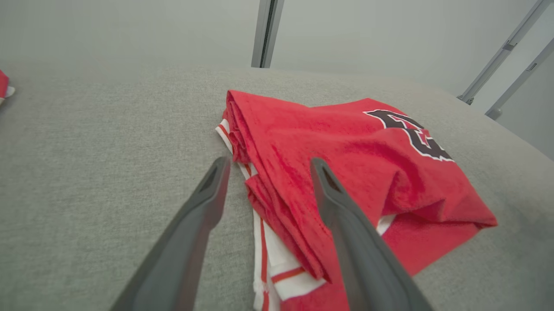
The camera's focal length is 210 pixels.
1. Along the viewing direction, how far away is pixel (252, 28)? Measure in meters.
That's 0.596 m.
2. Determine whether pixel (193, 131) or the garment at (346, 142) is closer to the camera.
It looks like the garment at (346, 142) is nearer.
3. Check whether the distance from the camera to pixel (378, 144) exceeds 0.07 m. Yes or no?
Yes.
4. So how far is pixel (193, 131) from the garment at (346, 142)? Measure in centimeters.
Estimated: 14.0 cm.
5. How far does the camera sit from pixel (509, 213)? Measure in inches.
Roughly 8.9 in.
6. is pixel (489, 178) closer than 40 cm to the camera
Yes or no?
Yes.
